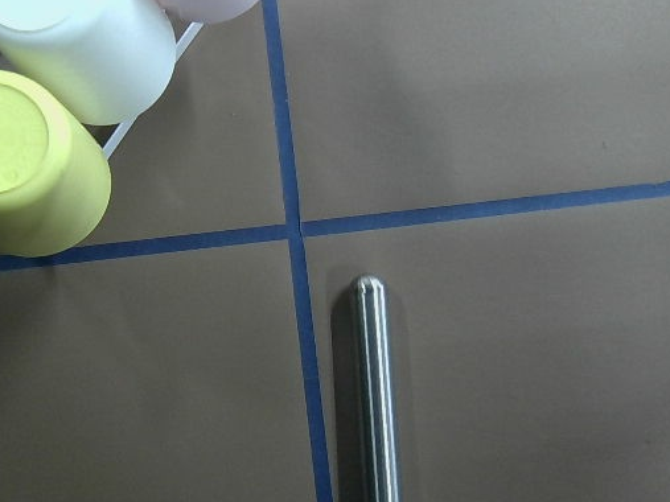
the point at (350,481) depth: 38.7 cm
the point at (389,41) camera distance: 39.8 cm
the point at (38,348) range from camera: 37.7 cm
distance from the point at (38,348) to the point at (350,481): 21.1 cm
depth at the point at (275,238): 38.9 cm
the point at (275,238) to the point at (661,410) straight line: 26.7 cm
range to the point at (354,212): 39.3 cm
